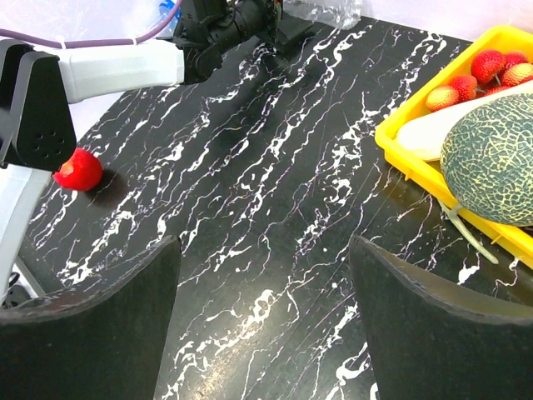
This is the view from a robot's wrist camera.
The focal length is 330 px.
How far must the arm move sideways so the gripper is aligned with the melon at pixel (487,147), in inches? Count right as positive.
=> +7.3
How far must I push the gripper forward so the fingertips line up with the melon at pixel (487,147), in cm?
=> 12.7
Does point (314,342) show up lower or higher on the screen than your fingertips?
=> lower
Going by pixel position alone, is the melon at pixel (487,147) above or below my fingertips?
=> above
